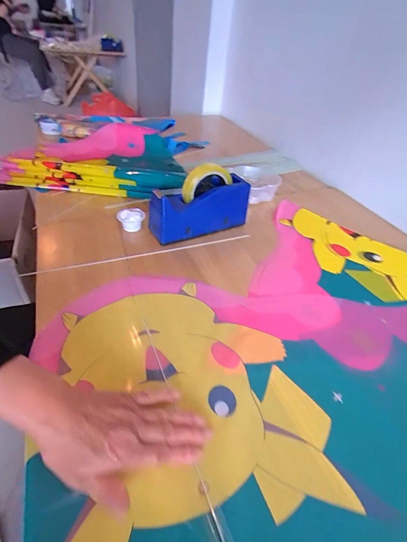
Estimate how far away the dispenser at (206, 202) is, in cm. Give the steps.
Edges: (148, 214), (250, 187)
Actual size ~ 20.9 cm
Size in pixels = sqrt((250 - 148)**2 + (214 - 187)**2) = 106 px
Focal length ~ 300 px
Distance from the camera = focal length * actual size / size in pixels = 300 * 20.9 / 106 = 59.2 cm
